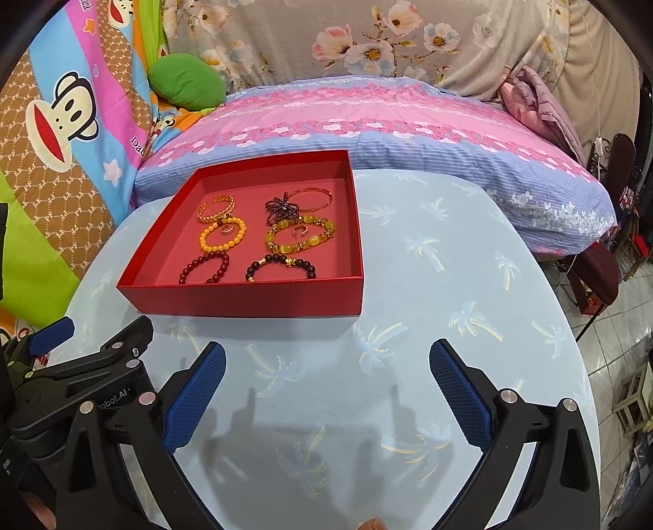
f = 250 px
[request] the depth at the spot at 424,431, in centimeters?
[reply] 14.4 cm.
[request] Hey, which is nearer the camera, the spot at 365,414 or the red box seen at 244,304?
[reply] The spot at 365,414.
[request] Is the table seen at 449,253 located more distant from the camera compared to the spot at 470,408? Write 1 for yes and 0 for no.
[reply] 1
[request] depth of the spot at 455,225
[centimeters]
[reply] 27.9 cm.
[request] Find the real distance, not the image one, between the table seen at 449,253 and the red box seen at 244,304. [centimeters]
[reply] 21.0 cm.
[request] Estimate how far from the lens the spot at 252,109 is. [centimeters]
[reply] 62.8 cm.
